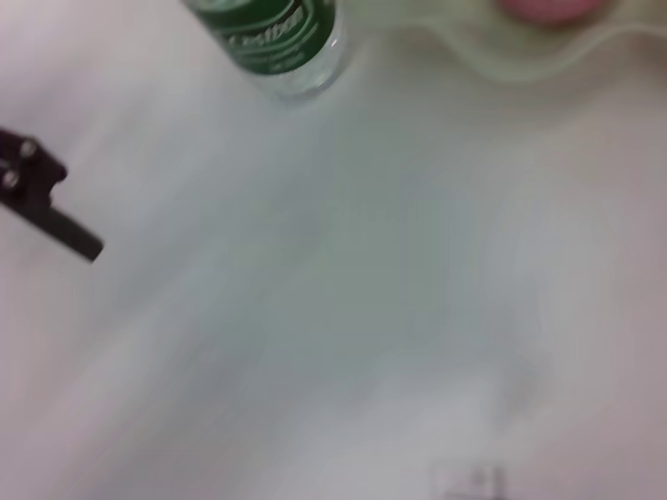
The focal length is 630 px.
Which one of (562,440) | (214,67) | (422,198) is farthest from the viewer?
(214,67)

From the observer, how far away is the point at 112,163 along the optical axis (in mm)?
342

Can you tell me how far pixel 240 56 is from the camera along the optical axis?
281 mm

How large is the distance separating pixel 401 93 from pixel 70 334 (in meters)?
0.205

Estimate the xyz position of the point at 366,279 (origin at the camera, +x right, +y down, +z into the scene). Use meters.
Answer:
(0.012, 0.013, 0.287)

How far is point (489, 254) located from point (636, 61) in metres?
0.106

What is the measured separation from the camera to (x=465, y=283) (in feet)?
0.900

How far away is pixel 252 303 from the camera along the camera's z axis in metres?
0.300

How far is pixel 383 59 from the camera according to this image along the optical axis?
0.311 m

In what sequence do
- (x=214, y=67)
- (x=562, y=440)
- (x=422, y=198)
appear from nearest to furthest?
1. (x=562, y=440)
2. (x=422, y=198)
3. (x=214, y=67)

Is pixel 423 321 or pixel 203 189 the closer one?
pixel 423 321

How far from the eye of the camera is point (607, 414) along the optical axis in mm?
248

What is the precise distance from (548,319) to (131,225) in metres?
0.209

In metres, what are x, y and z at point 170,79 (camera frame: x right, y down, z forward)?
(-0.092, -0.093, 0.344)

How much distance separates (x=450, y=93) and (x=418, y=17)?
4.5cm

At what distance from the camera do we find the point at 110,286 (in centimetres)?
32.3

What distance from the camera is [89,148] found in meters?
0.348

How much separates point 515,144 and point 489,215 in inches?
1.36

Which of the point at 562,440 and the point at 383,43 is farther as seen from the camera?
the point at 383,43

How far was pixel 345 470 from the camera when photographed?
0.270 metres

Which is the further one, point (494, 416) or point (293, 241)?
point (293, 241)

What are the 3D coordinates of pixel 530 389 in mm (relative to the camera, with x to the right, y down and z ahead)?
(77, 56, 257)

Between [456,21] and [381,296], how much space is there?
0.448 ft
